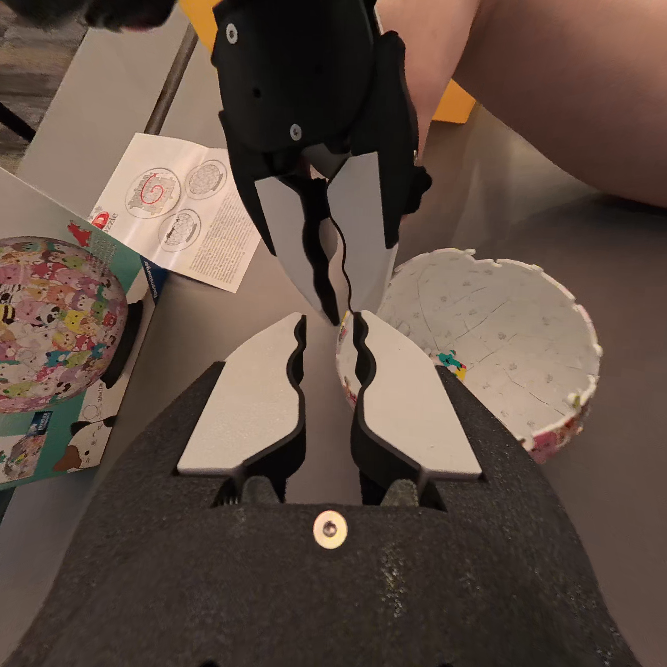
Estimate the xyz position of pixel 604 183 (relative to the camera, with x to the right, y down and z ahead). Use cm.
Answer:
(20.9, -11.6, 21.6)

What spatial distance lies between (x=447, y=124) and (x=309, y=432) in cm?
32.8

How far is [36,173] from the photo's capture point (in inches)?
13.50

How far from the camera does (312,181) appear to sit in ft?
0.488

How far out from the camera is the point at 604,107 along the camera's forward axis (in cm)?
17.2

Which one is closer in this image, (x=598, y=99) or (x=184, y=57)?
(x=598, y=99)

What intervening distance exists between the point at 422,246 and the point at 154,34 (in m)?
0.464

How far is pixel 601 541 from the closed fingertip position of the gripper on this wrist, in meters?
0.246

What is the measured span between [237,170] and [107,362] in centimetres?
20.5

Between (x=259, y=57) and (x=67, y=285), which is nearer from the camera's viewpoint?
(x=259, y=57)

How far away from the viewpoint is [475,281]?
0.556 feet

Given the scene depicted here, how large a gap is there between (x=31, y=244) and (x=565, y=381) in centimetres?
31.6

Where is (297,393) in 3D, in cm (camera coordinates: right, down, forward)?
(-1.1, 1.7, 8.2)

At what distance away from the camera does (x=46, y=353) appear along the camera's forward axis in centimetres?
19.6

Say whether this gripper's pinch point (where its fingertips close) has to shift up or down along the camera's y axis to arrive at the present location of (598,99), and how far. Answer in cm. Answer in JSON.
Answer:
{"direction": "up", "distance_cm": 13.4}

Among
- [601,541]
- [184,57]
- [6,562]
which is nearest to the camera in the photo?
[601,541]

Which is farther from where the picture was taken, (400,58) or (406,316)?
(406,316)

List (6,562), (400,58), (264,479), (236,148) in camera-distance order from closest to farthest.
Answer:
(264,479)
(400,58)
(236,148)
(6,562)

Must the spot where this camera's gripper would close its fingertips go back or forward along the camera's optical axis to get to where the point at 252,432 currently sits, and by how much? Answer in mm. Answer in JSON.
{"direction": "back", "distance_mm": 73}

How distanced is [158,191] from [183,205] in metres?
0.037

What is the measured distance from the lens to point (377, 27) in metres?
0.102

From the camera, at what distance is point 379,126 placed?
0.110 metres

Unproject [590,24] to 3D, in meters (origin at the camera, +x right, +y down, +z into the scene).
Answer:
(0.138, -0.166, 0.150)

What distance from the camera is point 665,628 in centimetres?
17.9

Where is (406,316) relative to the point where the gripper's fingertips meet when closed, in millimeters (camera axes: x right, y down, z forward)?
(54, -4, 59)

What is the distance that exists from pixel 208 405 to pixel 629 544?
29.0 cm

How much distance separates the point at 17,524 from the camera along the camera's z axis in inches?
9.83
